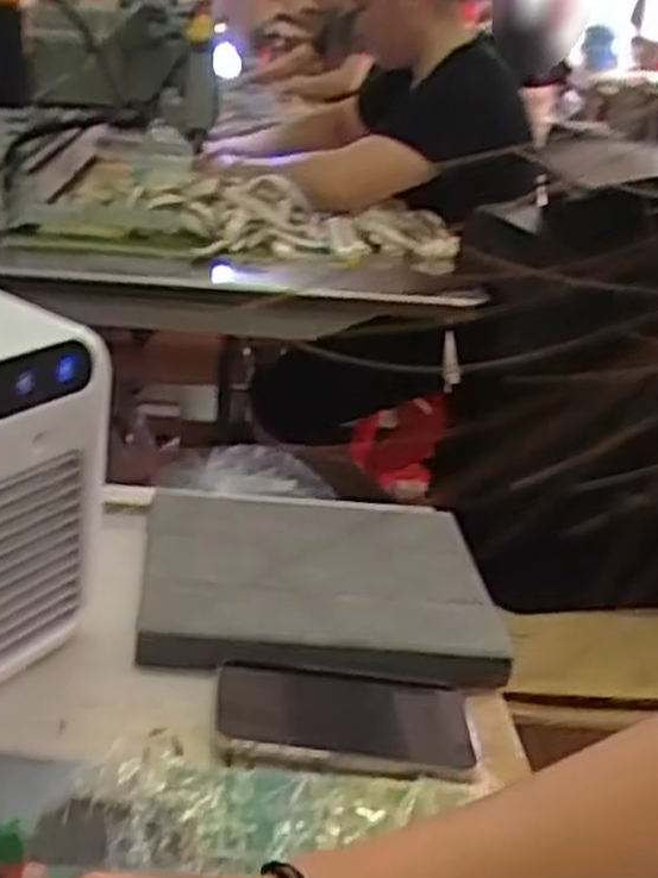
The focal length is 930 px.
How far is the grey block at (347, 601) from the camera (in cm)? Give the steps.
Edge pixels: (138, 601), (505, 625)
Real size ≈ 25.6 cm
Apparent size = sqrt((505 - 138)^2 + (625 - 601)^2) = 368 px
Depth = focal length * real size / apparent size = 930 * 25.6 / 368 = 64.7 cm
